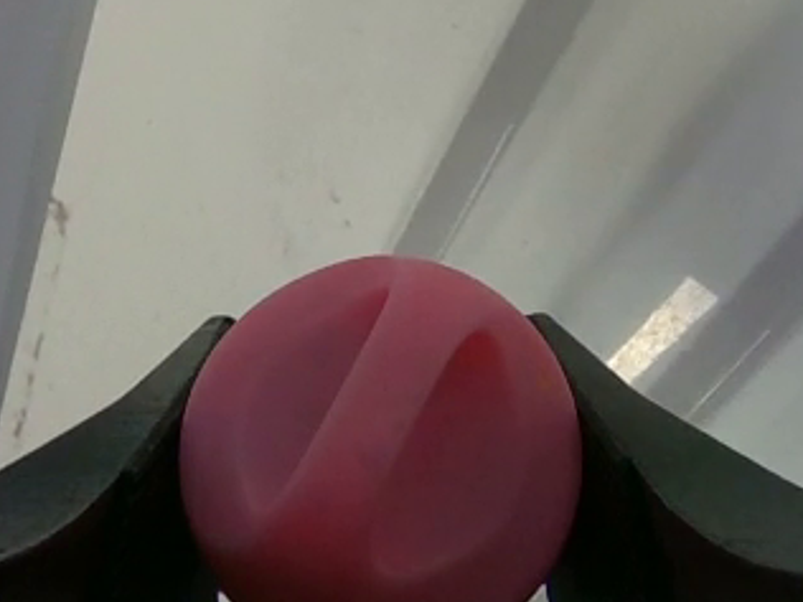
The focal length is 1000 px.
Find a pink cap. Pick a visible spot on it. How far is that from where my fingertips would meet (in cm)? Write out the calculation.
Where the fingertips would meet: at (384, 324), depth ≈ 14.9 cm
Pink cap: at (382, 448), depth ≈ 9.9 cm
Ahead = object depth - fingertip depth = 9.9 - 14.9 = -5.0 cm
Right of the fingertips ≈ 0.0 cm
Down from the fingertips ≈ 0.6 cm
Straight-line distance = √(ahead² + right² + down²) = √((-5.0)² + 0.0² + 0.6²) = 5.0 cm
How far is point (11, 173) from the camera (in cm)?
40.9
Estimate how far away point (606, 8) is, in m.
0.224
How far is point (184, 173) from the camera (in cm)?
34.6
